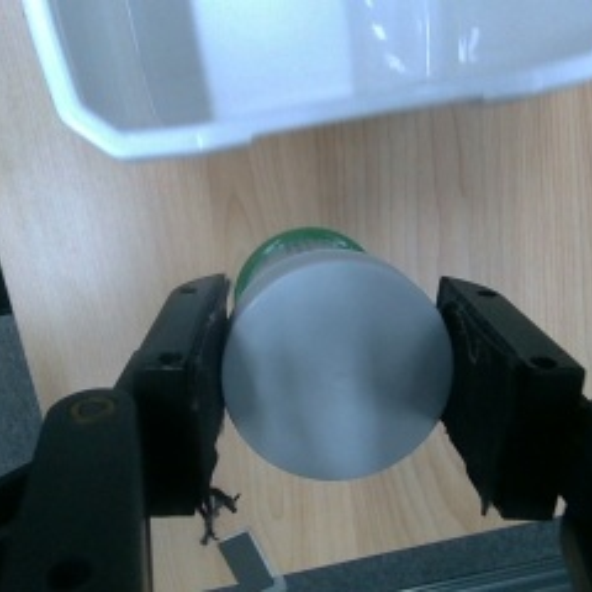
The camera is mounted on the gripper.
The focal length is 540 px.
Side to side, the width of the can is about 0.038 m.
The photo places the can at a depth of 0.089 m.
